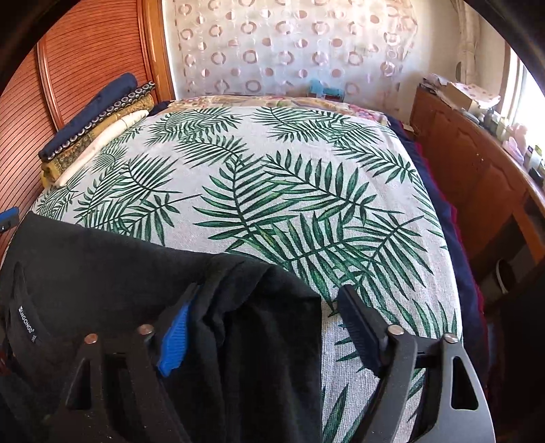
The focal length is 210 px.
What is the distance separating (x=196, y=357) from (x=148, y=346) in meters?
0.029

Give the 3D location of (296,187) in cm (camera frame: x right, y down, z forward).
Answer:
(2.2, -4.0, 17.4)

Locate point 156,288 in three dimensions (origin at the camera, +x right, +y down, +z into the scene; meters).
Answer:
(-0.064, 0.030, 0.108)

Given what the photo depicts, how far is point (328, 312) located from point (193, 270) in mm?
76

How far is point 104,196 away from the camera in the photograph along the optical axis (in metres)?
0.186

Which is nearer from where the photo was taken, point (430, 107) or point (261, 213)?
point (261, 213)

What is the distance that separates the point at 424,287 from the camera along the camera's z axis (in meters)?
0.111

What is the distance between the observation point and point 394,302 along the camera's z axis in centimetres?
10.7

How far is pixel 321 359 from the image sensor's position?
91 mm

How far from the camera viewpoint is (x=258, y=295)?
0.353 ft

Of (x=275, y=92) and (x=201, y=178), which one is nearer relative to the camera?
(x=201, y=178)

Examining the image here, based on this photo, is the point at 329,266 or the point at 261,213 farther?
the point at 261,213

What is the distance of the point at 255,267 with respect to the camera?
0.354 feet

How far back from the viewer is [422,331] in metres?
0.093

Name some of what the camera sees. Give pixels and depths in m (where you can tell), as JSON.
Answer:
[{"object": "bed", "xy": [272, 191], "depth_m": 0.171}, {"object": "circle-patterned curtain", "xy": [289, 44]}]

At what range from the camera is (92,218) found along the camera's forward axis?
16.3 cm

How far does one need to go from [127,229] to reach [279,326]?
14.1cm

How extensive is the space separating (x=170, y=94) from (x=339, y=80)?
1.703 meters
